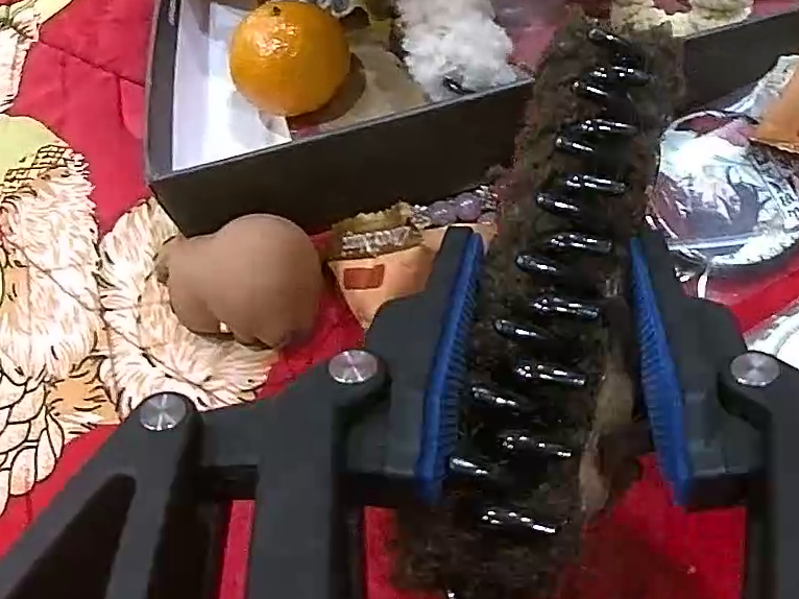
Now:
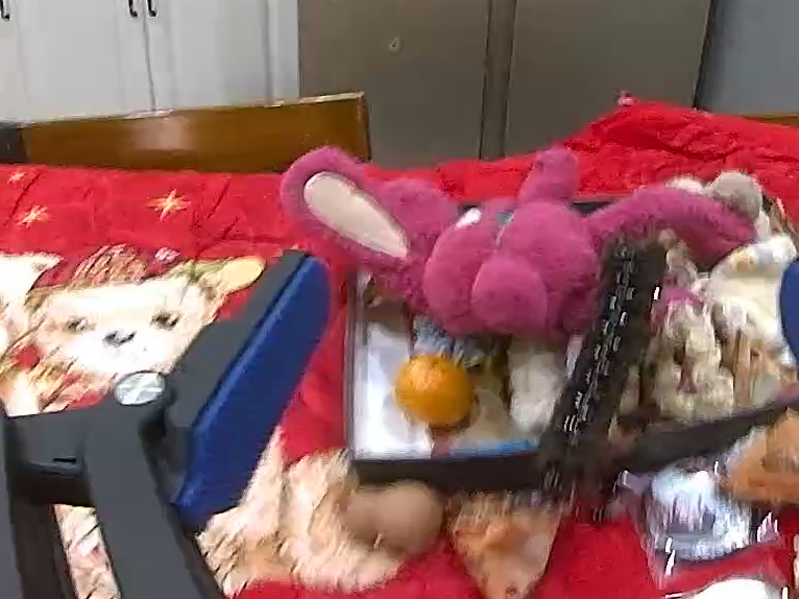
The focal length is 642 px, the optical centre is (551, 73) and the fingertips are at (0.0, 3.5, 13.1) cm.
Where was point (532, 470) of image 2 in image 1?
[452, 147]
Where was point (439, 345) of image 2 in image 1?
out of view
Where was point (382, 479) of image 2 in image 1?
[217, 220]
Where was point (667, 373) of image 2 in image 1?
out of view
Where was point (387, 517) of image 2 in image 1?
[212, 275]
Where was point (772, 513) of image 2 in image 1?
out of view
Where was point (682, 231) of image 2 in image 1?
out of view
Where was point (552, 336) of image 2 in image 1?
out of view
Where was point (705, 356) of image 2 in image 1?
out of view
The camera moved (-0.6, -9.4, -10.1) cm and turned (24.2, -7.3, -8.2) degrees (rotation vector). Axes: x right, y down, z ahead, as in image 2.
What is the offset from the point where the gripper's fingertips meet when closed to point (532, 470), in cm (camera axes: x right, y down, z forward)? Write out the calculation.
Same point in image 1: (452, 147)
Lens distortion: noticeable, but triangulation still works here
With the camera's turn undone = (452, 147) rotated by (-24.2, 7.3, 8.2) degrees = (495, 439)
Disparity in x = 495 − 532 = -37 px
Pixels from centre = 495 − 551 = -56 px
Depth = (focal length × move right − pixels from centre × move ahead) / disparity = (642 × (-0.6) − (-56) × (-10.1)) / (-37) = (-385.2 − 565.6) / (-37) = -950.8 / (-37) = 25.7 cm
Right of the camera ≈ -0.9 cm
Down from the camera ≈ 18.4 cm
From the fingertips = (right, down, depth) − fingertips = (-0.9, 18.4, 25.7) − (0.0, 3.5, 13.1) = (-0.9, 14.9, 12.6) cm
Between the fingers? no
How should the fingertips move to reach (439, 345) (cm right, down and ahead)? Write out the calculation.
Same point in image 1: out of view, so can't triangulate
Estimated depth ≈ 33.2 cm
Right of the camera ≈ -6.2 cm
Down from the camera ≈ 15.2 cm
From the fingertips = (right, down, depth) − fingertips = (-6.2, 15.2, 33.2) − (0.0, 3.5, 13.1) = (-6.2, 11.7, 20.1) cm
Between the fingers? no
